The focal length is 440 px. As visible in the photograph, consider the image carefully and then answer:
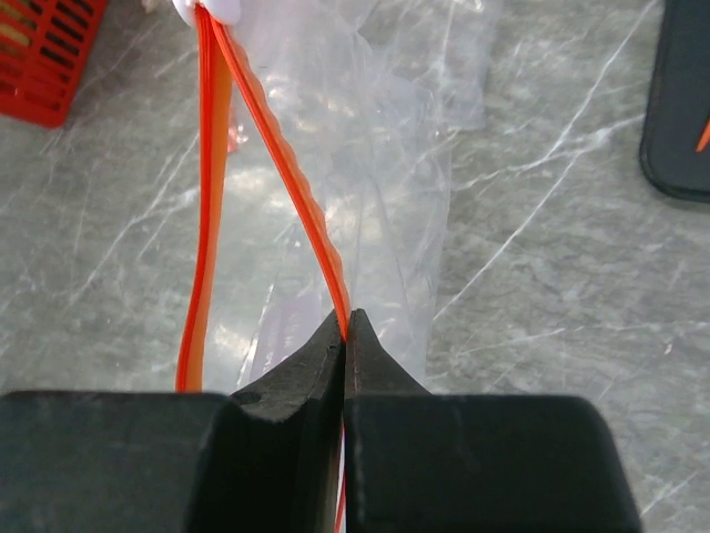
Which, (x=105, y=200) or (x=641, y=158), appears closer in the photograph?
(x=641, y=158)

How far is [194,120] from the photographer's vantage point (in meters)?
0.43

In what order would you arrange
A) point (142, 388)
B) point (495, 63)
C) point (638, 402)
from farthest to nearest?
point (142, 388)
point (495, 63)
point (638, 402)

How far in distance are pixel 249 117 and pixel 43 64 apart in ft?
0.63

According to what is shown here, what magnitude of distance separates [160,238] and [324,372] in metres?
0.39

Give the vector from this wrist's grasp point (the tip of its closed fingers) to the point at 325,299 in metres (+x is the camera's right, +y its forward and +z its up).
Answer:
(-0.029, 0.253, -0.014)

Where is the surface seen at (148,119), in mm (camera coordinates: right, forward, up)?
(-218, 438, 146)

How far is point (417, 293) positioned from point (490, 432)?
0.36 meters

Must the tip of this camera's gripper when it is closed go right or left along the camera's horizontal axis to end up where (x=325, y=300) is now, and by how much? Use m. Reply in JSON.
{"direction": "left", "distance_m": 0.029}

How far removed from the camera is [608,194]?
0.37 meters

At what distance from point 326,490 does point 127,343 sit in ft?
1.38

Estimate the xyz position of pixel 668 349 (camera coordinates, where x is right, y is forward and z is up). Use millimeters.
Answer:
(253, 358, -70)

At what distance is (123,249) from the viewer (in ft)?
1.43

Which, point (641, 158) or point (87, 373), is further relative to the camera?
point (87, 373)

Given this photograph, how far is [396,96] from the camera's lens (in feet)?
1.32

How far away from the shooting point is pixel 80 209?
0.45m

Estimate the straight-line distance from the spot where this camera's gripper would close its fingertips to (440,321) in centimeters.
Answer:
25.0

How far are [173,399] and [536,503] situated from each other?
2.8 centimetres

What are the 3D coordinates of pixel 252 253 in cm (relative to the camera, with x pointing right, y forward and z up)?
(-10.5, 41.5, 1.0)

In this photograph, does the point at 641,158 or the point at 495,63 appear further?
the point at 495,63

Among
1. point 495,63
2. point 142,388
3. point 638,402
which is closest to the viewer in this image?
point 638,402

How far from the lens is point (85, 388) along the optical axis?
43.5cm

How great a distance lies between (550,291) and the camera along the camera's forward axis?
37.3 cm

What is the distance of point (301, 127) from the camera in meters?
0.41

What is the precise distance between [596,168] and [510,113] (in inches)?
3.43

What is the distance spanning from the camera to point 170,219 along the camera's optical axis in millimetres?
429

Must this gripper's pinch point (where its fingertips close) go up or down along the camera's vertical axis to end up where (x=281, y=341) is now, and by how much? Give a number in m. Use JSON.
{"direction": "down", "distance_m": 0.053}
